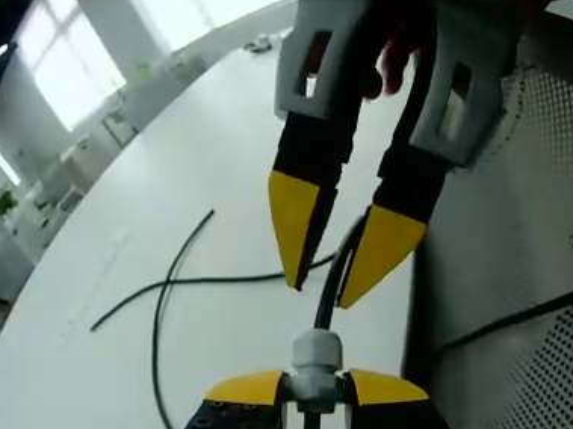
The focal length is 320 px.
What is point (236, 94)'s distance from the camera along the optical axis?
98.6 centimetres

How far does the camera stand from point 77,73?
281.4 cm

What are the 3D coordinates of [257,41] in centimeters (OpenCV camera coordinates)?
(-15.1, -82.7, 136.7)

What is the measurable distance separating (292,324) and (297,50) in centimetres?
26.3

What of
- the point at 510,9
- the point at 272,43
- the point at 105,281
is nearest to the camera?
the point at 510,9

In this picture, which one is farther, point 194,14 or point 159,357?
point 194,14

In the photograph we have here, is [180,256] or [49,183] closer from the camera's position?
[180,256]

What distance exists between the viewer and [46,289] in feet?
2.246

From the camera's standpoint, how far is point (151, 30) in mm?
2263

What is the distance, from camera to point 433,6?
0.280ft

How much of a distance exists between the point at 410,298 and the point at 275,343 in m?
0.138

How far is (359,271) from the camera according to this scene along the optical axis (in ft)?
0.370

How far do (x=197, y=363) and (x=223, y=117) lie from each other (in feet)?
2.327

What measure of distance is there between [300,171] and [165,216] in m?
0.536

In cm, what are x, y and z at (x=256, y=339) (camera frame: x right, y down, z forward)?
(-3.3, 12.9, 31.3)

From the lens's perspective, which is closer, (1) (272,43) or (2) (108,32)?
(1) (272,43)

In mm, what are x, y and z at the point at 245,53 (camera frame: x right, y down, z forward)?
(-232, -864, 1557)

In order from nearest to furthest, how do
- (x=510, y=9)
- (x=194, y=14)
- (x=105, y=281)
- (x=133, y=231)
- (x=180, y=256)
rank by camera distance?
1. (x=510, y=9)
2. (x=180, y=256)
3. (x=105, y=281)
4. (x=133, y=231)
5. (x=194, y=14)

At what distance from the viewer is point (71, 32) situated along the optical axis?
241.6 cm

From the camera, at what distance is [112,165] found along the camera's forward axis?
1.163 meters

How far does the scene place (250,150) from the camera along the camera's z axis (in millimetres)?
626

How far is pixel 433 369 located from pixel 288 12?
233.6 cm

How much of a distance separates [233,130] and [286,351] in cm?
58.6
